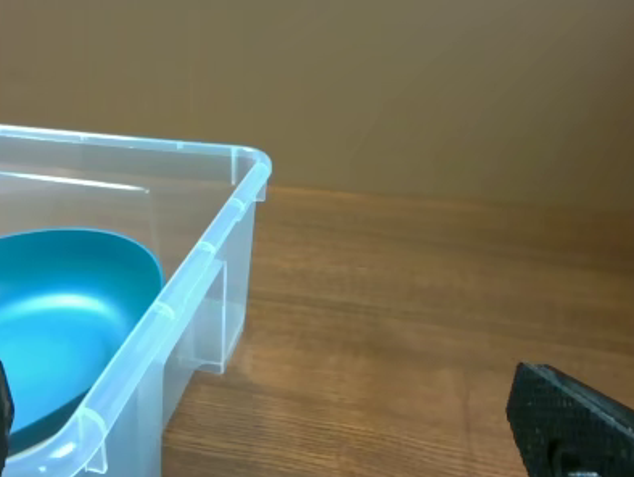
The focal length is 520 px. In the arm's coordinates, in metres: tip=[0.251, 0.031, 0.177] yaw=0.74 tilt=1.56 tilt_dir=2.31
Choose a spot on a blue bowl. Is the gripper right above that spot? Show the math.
Blue bowl: pixel (37, 298)
Where the gripper would land: below the image
Offset right in the image ≈ -0.170 m
Offset up in the image ≈ 0.236 m
Image right, in the arm's axes = (cos(yaw), sin(yaw)) = (cos(0.74), sin(0.74)) = (0.738, 0.674)
Image up, in the arm's axes = (-sin(yaw), cos(yaw)) = (-0.674, 0.738)
Move = offset right × image right + offset up × image up = -0.170 × (0.738, 0.674) + 0.236 × (-0.674, 0.738) = (-0.285, 0.060) m
New position = tip + move = (0.251, 0.031) + (-0.285, 0.060) = (-0.034, 0.091) m
Distance to move = √((-0.285)² + 0.060²) = 0.291 m
Lined up (within 0.02 m)? 0.291 ≥ 0.02, so no
